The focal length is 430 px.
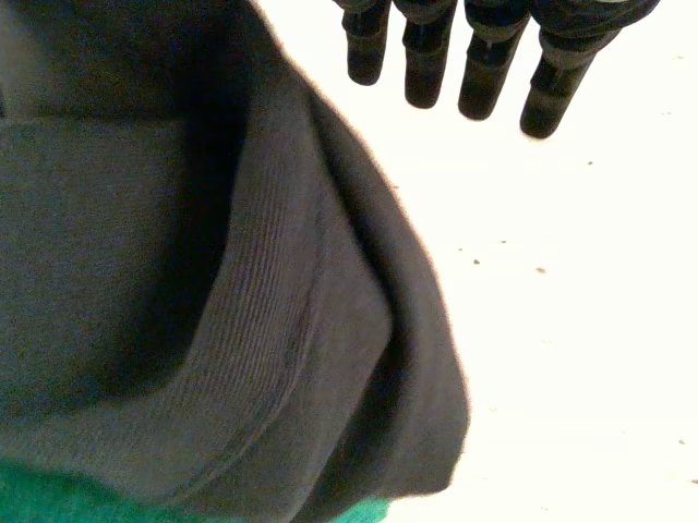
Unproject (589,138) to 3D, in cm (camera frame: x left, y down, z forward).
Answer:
(-29.3, -14.3, 51.2)

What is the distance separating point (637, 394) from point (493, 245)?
8.70 inches

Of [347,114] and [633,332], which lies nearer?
[633,332]

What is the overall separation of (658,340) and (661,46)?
0.354 meters

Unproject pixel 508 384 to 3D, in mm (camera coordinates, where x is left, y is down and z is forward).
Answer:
(-184, 143, 483)

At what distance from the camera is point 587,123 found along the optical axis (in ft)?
1.689

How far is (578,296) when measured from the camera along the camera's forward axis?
0.486 meters

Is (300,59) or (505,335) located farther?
(300,59)

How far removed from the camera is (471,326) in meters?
0.499

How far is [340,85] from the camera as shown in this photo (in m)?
0.571

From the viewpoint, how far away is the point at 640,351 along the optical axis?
1.532ft

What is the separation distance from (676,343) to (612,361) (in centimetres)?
7.0

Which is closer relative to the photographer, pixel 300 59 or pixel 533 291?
pixel 533 291

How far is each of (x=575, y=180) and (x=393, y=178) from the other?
8.48 inches

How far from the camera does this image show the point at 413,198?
0.533 meters

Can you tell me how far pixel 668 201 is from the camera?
1.599 ft

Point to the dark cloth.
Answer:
(165, 272)

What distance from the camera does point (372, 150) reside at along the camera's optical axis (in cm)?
54.8
